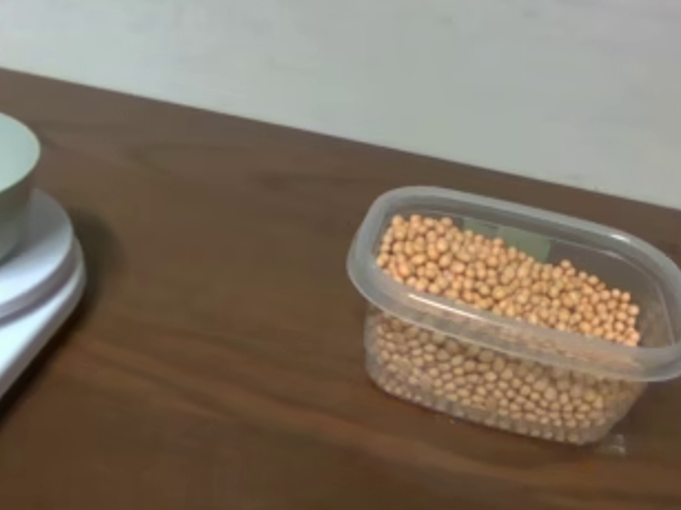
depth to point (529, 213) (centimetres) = 39.8
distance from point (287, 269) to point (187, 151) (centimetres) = 17.0
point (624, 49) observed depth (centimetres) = 56.2
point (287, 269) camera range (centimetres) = 44.6
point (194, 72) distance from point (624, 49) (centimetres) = 34.6
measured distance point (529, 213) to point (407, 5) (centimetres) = 24.8
